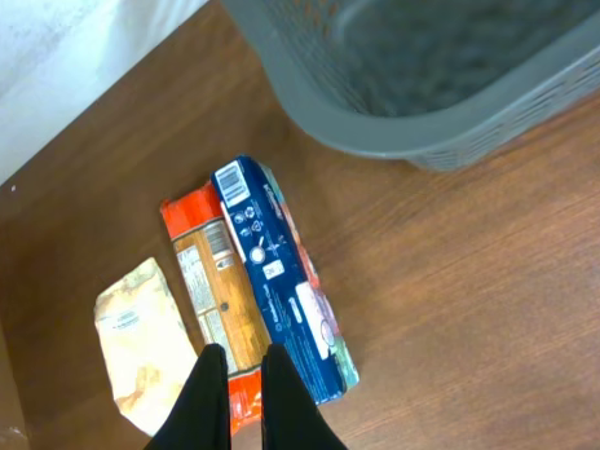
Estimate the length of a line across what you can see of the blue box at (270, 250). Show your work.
Actual span ≈ 26.2 cm
Endpoints: (234, 161), (332, 399)
Span in pixels = √((332 − 234)² + (399 − 161)²) = 257 px
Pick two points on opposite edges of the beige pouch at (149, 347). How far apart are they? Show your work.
Actual span ≈ 11.5 cm
Endpoints: (106, 364), (185, 333)
Span in pixels = √((185 − 106)² + (364 − 333)²) = 85 px
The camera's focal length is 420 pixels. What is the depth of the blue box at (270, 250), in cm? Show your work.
Distance = focal length × actual span ÷ span in pixels = 420 × 26.2 ÷ 257 = 42.8 cm
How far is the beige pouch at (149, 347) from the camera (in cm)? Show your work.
Distance = focal length × actual span ÷ span in pixels = 420 × 11.5 ÷ 85 = 56.8 cm
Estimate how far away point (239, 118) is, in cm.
56.3
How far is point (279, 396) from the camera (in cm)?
6.8
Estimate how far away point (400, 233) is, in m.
0.452
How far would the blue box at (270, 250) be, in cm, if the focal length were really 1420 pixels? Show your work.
Distance = focal length × actual span ÷ span in pixels = 1420 × 26.2 ÷ 257 = 144.8 cm
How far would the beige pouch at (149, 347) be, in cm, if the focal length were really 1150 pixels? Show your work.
Distance = focal length × actual span ÷ span in pixels = 1150 × 11.5 ÷ 85 = 155.6 cm
